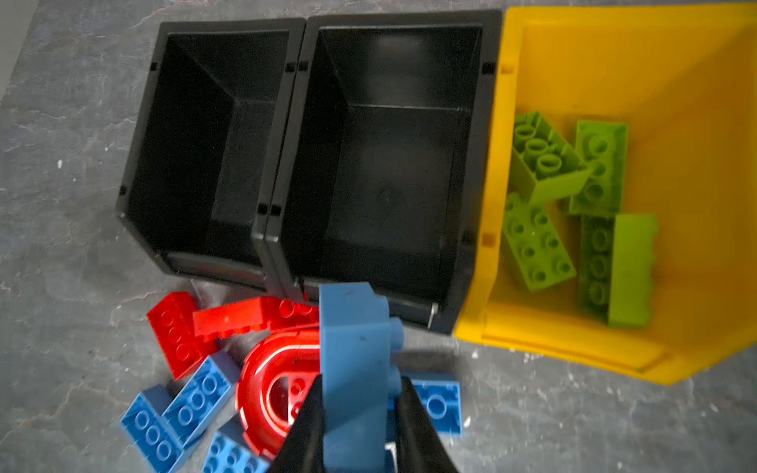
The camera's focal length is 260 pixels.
In the real scene, the blue brick at pixel <206, 393> and the green brick at pixel <537, 255> are separated by 10.7 inches, point to point.
The blue brick at pixel <206, 393> is approximately 1.4 inches in width.
Of the blue brick at pixel <206, 393> and the green brick at pixel <537, 255>, the one in front from the camera's view is the green brick.
